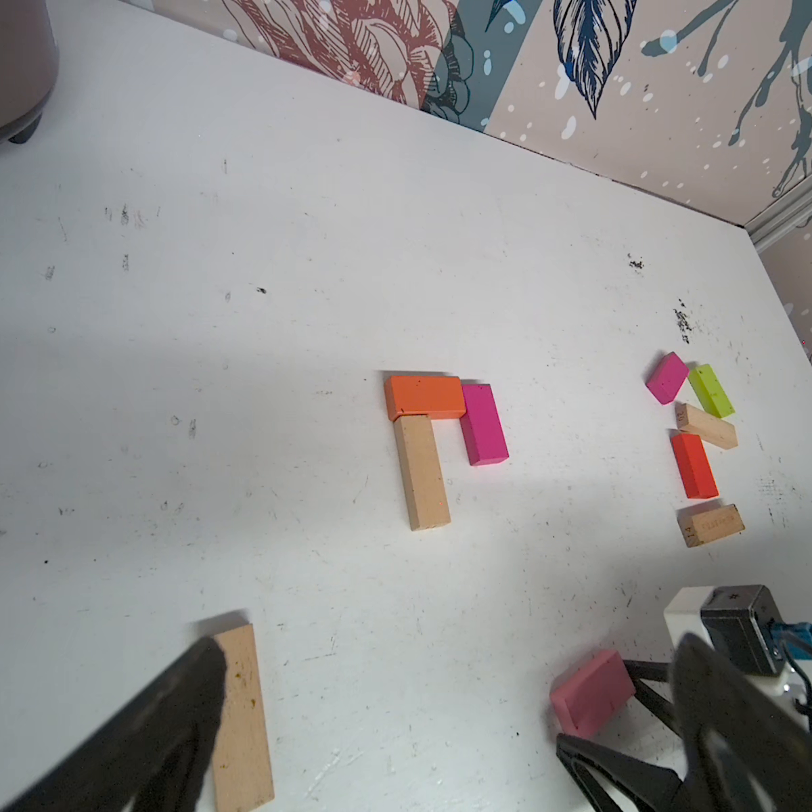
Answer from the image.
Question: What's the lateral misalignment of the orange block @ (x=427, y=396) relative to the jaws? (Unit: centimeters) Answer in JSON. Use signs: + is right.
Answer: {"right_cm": -1.3}

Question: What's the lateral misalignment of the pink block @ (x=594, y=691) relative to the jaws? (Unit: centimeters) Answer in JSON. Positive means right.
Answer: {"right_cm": 10.2}

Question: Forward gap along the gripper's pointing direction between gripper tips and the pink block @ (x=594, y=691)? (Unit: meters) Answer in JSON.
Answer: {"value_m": 0.130}

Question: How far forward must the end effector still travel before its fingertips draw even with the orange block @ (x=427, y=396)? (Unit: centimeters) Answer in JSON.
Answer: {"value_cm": 24.7}

